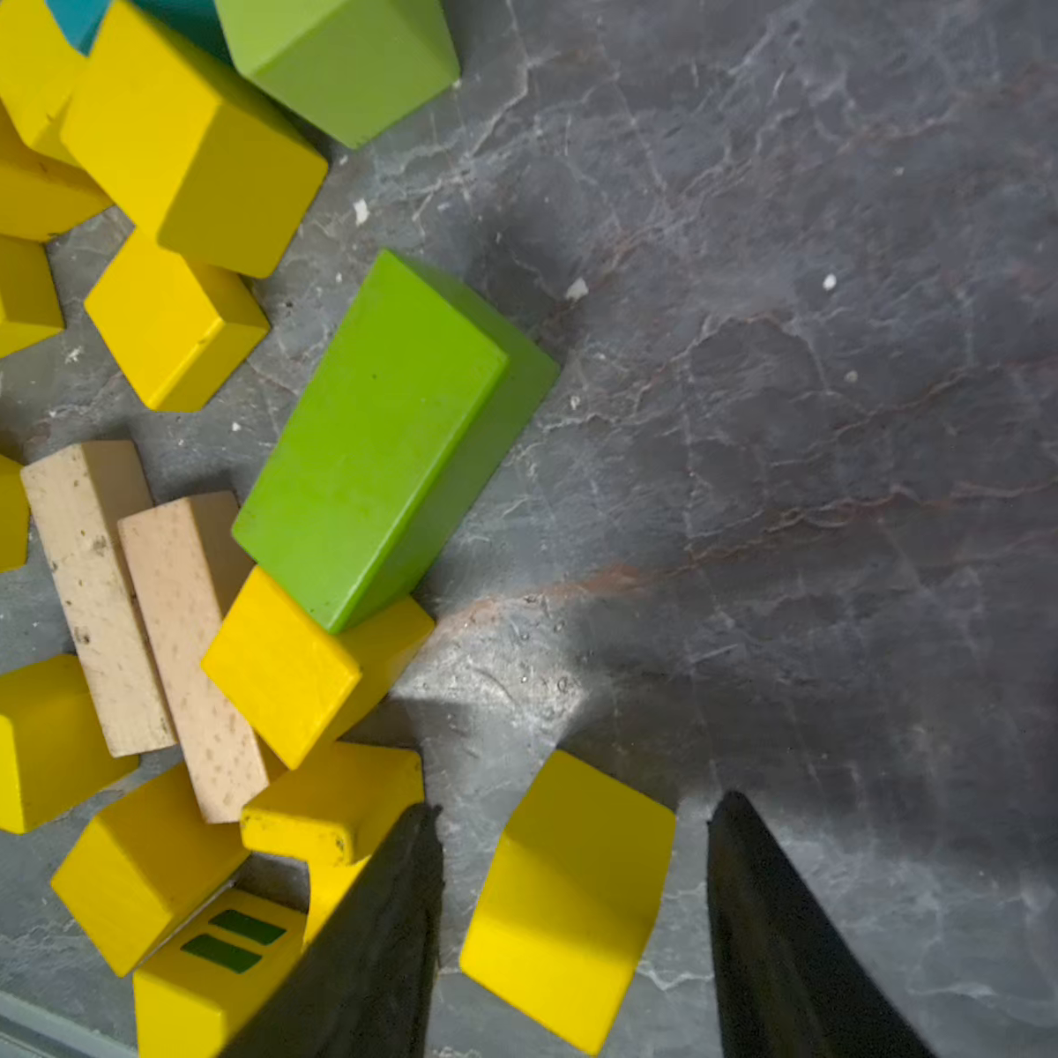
How far back from the lens is the yellow cube @ (573, 890)? No need to be exact. Don't use digits.
Answer: Four inches
Does a 3 inches opening suffice to grasp the yellow cube @ (573, 890) across its width?
Answer: Yes
